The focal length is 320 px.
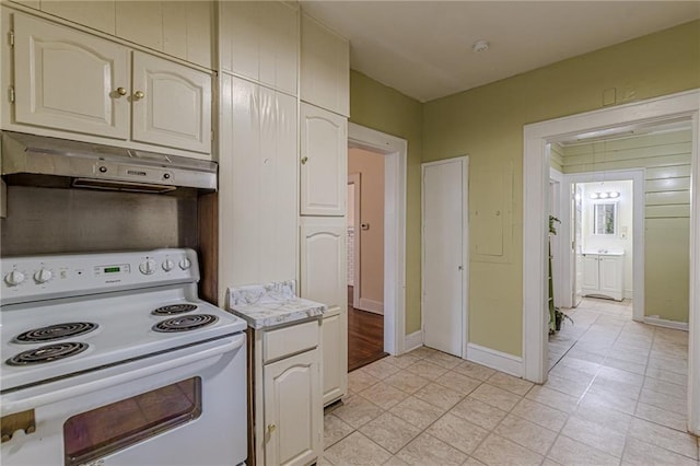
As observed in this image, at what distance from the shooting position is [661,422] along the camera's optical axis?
2.19 metres

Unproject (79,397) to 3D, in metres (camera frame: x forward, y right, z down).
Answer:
(1.02, -0.87, 0.53)

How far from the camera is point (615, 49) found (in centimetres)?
241

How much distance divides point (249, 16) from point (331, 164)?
0.98 metres

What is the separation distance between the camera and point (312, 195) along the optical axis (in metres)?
2.15

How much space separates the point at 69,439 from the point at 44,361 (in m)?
0.29

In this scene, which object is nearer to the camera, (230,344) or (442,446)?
(230,344)

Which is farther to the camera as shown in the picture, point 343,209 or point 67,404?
point 343,209

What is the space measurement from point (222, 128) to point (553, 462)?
2.65m

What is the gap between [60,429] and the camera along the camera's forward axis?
102 centimetres

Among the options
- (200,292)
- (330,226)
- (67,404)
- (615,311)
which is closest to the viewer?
(67,404)

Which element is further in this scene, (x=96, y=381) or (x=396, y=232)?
(x=396, y=232)

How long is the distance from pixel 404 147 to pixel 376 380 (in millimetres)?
2316

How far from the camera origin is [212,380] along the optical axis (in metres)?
1.35

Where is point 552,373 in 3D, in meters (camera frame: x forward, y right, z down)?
(2.95, 1.89, 1.31)

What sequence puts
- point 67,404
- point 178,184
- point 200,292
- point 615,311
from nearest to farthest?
point 67,404 < point 178,184 < point 200,292 < point 615,311

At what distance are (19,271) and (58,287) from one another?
0.46 ft

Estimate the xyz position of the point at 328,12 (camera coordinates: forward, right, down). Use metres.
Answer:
(2.09, -0.14, -1.46)

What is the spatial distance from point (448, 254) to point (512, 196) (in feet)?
2.78

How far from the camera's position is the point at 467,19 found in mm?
2150

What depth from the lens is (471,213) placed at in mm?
3234

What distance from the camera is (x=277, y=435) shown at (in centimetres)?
158

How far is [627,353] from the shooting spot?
3395mm
